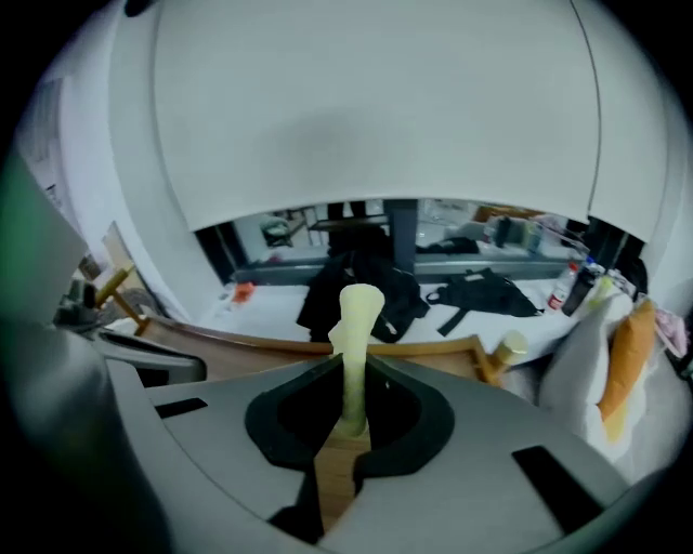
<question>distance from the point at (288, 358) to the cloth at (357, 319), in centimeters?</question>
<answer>approx 11.6 centimeters</answer>
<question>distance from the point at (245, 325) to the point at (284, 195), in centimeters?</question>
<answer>approx 51.0 centimeters</answer>
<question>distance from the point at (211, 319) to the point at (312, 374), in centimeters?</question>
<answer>approx 82.8 centimeters</answer>
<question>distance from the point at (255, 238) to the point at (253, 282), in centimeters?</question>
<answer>approx 38.7 centimeters</answer>
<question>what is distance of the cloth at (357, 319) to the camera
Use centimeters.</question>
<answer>The depth is 10.5 centimeters.</answer>
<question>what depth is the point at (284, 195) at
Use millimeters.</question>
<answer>417 millimeters, roughly.</answer>
